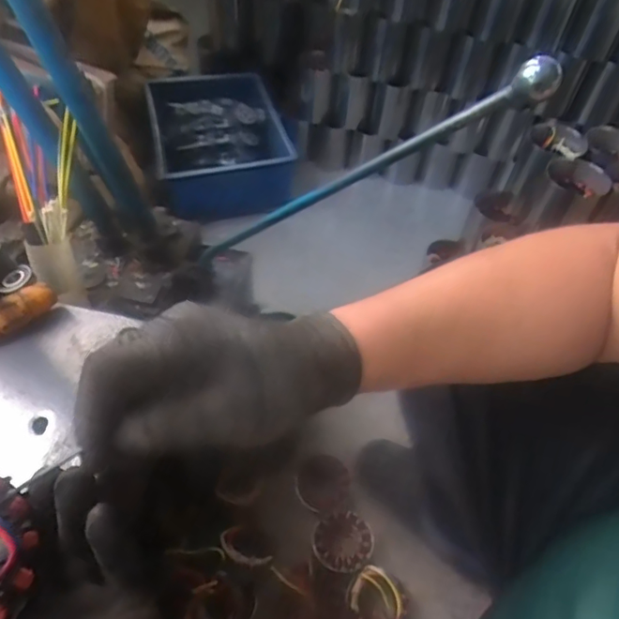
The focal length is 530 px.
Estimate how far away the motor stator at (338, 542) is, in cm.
78.4
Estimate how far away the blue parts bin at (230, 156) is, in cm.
127.8
